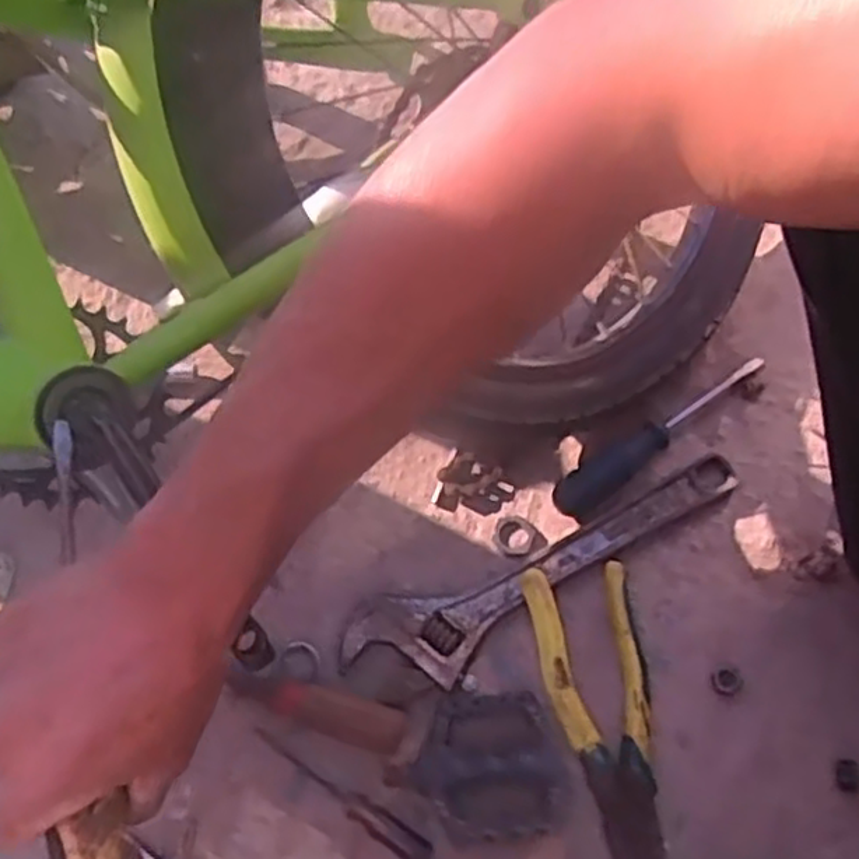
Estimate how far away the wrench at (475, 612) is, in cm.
58.8
